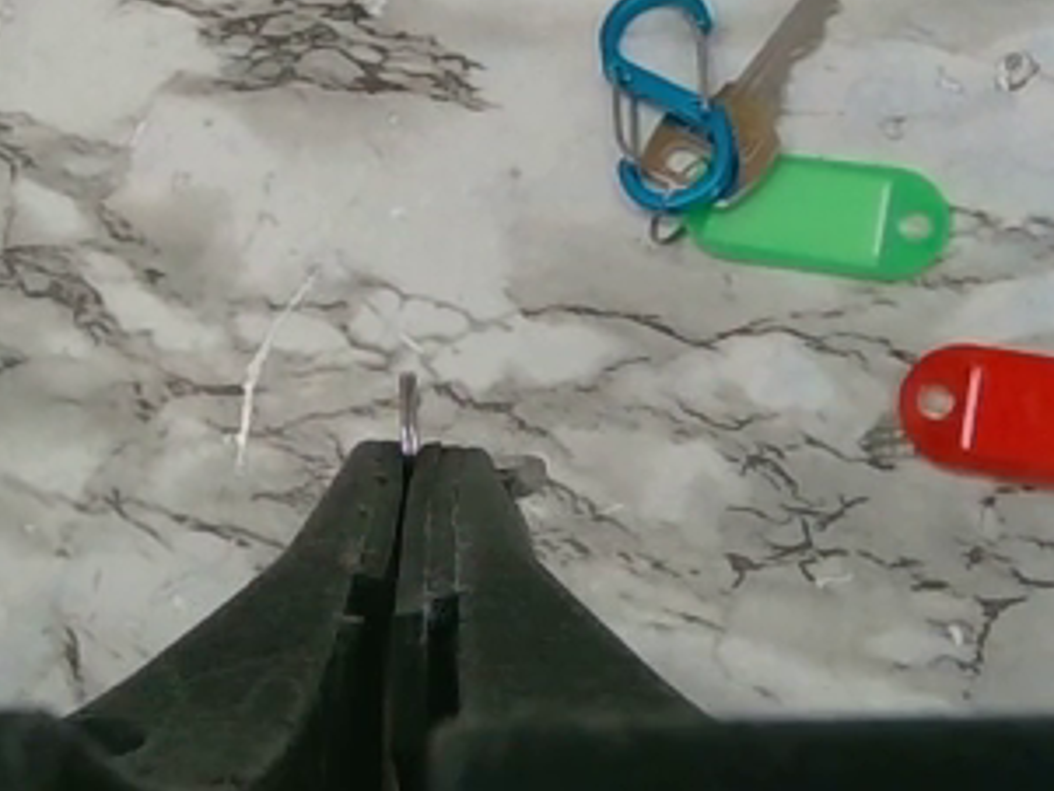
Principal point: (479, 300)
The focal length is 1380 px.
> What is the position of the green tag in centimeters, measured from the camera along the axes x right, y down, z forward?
(6.2, -1.6, 25.4)
